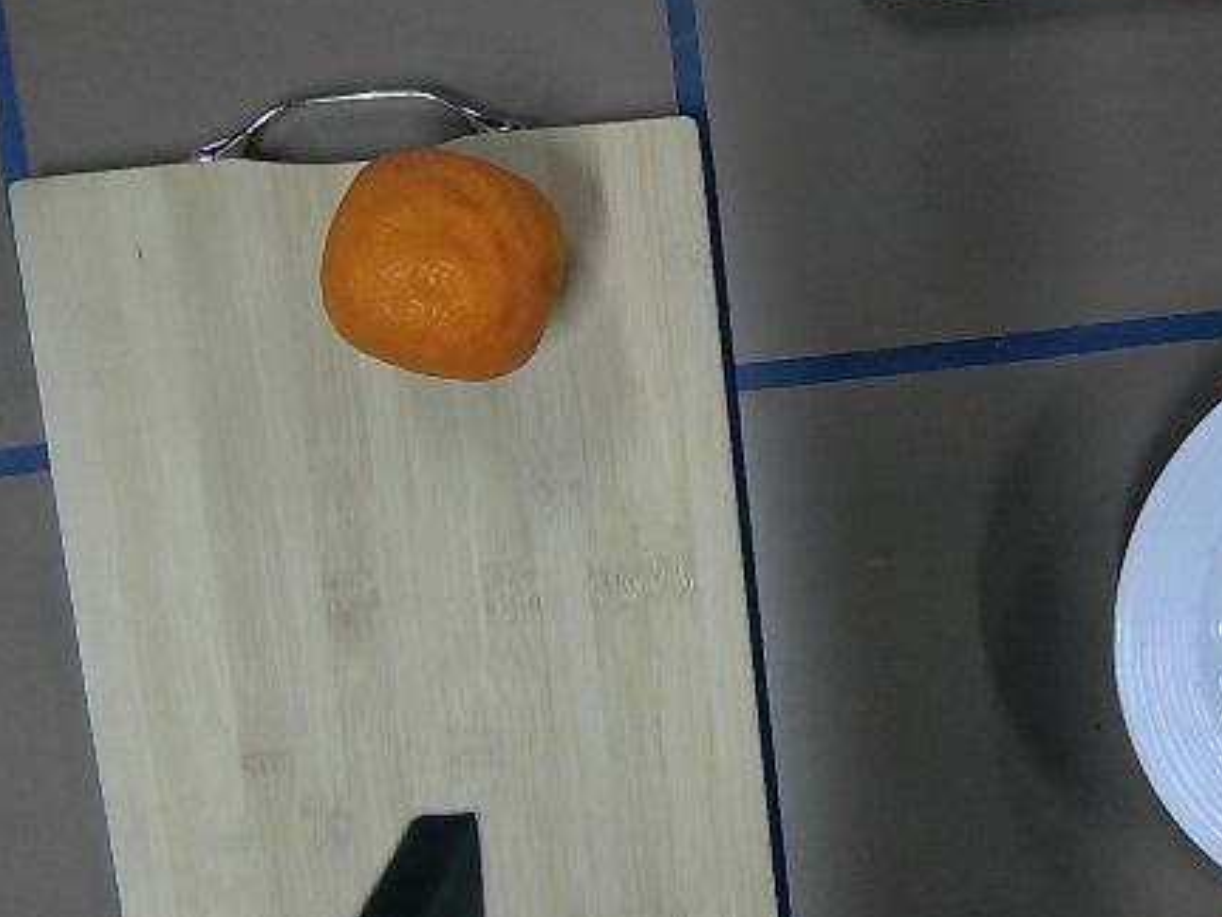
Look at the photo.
In this image, the depth of the orange is roughly 39.1 cm.
Measured across, the orange comes to 6.9 cm.
